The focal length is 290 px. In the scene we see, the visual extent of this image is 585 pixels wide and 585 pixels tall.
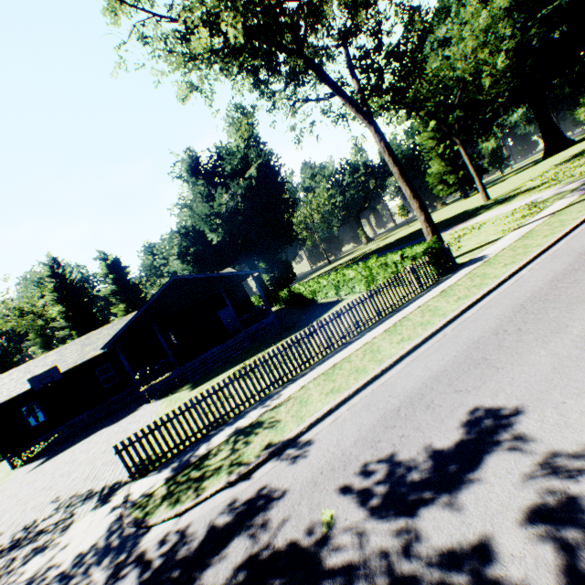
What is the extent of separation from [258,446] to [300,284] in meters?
21.2

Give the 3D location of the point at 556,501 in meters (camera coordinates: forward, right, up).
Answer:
(3.08, 2.78, -2.20)

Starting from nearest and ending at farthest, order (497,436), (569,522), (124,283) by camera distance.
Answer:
(569,522) → (497,436) → (124,283)

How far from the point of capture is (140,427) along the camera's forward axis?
14.4 metres

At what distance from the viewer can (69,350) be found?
24.1 m

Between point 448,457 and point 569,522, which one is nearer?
point 569,522

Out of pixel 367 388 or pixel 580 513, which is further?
pixel 367 388

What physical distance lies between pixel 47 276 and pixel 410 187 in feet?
194

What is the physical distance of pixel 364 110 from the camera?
51.5 feet

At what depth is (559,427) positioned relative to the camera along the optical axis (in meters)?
3.84

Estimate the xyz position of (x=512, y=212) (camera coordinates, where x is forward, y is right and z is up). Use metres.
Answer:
(19.91, 14.96, 5.44)

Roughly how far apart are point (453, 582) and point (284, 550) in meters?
2.24

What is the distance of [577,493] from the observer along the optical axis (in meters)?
3.06

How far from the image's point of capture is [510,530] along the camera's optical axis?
3035mm

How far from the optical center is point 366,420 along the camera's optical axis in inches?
238

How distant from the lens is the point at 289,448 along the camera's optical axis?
6.46 meters

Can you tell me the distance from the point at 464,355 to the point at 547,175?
1385 inches

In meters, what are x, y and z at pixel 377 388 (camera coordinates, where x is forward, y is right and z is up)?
(7.02, 2.03, -2.32)

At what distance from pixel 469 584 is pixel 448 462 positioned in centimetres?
150

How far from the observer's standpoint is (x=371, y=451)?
5.13 metres

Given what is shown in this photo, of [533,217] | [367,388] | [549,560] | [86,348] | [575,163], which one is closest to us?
[549,560]

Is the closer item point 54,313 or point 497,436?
point 497,436

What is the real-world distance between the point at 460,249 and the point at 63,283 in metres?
58.3
